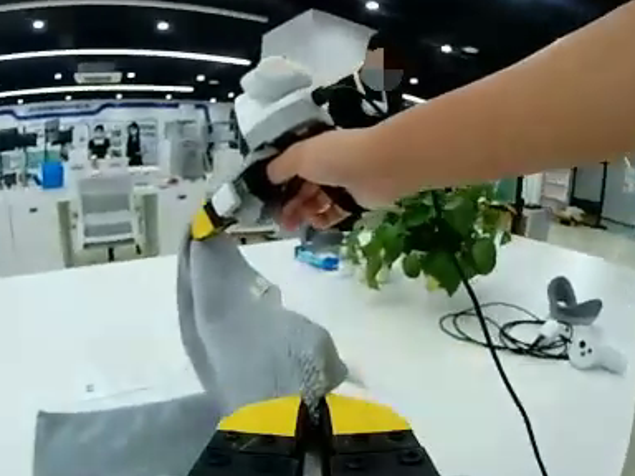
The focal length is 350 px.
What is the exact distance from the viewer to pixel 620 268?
3.858 feet

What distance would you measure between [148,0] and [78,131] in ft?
8.294

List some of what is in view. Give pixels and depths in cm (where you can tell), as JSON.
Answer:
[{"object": "potted plant", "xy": [439, 240], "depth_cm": 72.7}, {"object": "grey towel", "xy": [124, 455], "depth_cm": 31.2}, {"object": "white table", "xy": [9, 331]}]

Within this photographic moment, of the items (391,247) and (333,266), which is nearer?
(391,247)

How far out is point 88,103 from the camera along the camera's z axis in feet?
15.183

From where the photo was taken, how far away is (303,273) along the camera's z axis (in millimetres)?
981

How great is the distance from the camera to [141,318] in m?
0.647

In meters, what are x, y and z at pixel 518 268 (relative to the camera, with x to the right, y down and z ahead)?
(0.730, 0.112, 1.129)

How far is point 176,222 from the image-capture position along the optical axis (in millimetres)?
2613

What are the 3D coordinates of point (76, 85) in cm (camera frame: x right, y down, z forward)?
(-389.8, -244.4, 428.2)

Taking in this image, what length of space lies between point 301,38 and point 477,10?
71.94 inches

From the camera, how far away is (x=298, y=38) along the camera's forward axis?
2.906 m

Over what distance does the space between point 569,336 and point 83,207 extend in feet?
9.169

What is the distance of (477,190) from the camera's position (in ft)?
2.444

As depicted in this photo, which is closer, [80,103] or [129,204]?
[129,204]

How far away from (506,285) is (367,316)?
514mm

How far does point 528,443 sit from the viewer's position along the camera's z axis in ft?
1.161

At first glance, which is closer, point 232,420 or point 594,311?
point 232,420
